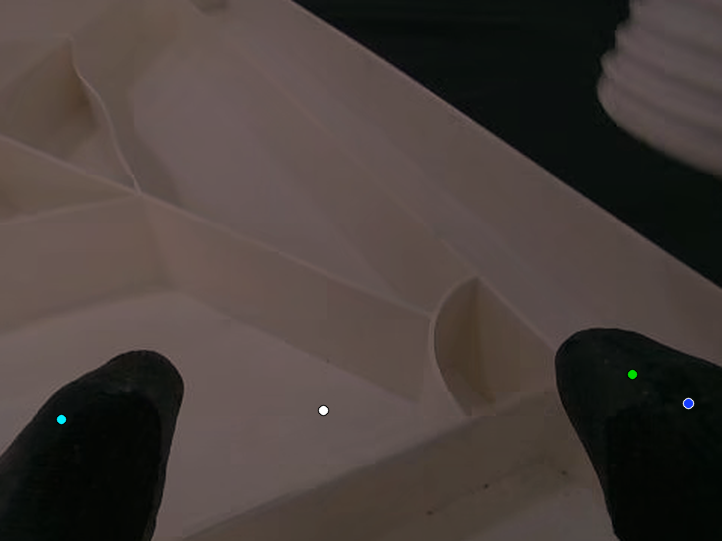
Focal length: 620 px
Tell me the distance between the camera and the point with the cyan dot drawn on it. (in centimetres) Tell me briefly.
Looks like 7.1 centimeters.

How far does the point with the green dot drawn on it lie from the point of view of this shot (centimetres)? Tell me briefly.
Roughly 8.1 centimeters.

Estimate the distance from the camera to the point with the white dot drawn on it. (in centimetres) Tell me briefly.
Roughly 16.3 centimeters.

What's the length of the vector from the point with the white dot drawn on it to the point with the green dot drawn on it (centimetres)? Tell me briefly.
About 9.7 centimeters.

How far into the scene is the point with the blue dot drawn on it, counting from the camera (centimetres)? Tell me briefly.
About 7.3 centimeters.

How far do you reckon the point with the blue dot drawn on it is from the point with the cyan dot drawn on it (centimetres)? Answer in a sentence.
That's roughly 7.4 centimeters.

